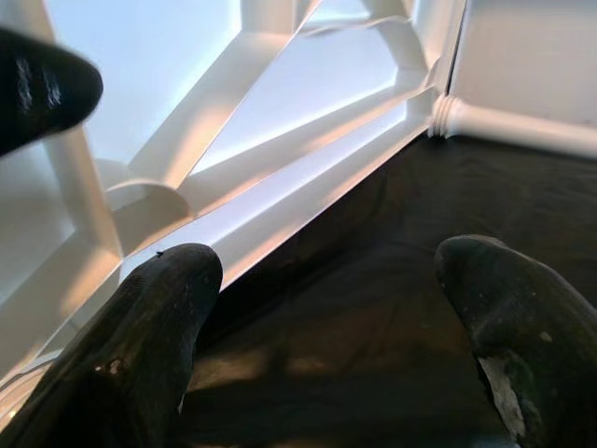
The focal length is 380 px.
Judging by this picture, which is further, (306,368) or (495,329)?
(306,368)

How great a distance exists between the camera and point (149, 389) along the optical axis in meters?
0.063

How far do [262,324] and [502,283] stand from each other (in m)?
0.182

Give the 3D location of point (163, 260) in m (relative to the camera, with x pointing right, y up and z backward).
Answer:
(-0.029, -0.009, -0.080)

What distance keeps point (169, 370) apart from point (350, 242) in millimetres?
267

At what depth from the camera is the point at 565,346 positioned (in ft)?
0.195

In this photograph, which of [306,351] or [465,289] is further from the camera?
[306,351]

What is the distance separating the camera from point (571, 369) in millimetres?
58

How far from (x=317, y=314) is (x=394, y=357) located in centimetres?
5.6

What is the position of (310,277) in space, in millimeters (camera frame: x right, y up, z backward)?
(9, -44, -281)

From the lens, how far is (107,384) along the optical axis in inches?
2.21

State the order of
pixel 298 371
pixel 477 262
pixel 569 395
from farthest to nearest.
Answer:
pixel 298 371 → pixel 477 262 → pixel 569 395

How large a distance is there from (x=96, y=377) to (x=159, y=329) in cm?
1.2

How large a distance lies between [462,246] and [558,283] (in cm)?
2.5

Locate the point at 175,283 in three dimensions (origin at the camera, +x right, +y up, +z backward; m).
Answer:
(-0.024, -0.013, -0.074)

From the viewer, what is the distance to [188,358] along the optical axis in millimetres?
78

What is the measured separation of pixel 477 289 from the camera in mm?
82

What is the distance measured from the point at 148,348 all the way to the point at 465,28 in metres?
0.614

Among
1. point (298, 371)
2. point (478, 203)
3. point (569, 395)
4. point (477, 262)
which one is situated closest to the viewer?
point (569, 395)

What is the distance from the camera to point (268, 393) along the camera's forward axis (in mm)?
193

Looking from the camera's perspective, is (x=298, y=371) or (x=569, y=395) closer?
(x=569, y=395)

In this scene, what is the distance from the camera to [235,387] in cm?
19.5

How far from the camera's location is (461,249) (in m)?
0.092
